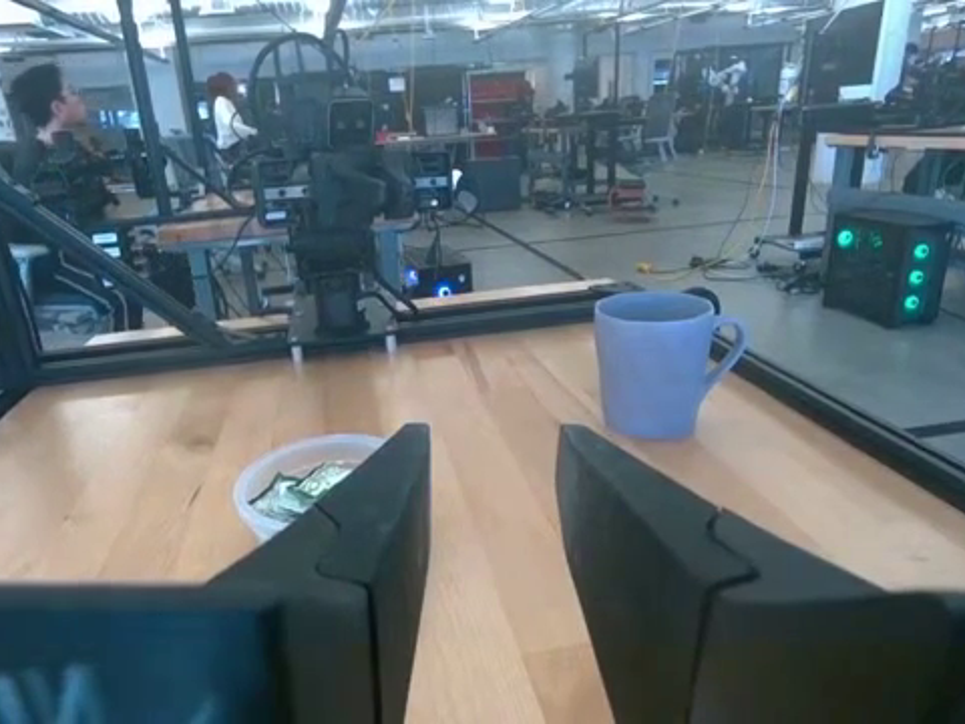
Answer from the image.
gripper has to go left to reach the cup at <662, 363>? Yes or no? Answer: No.
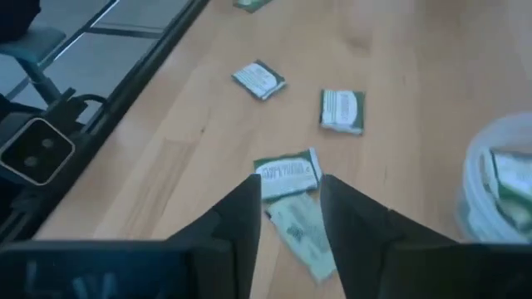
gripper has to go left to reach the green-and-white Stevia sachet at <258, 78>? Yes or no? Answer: Yes.
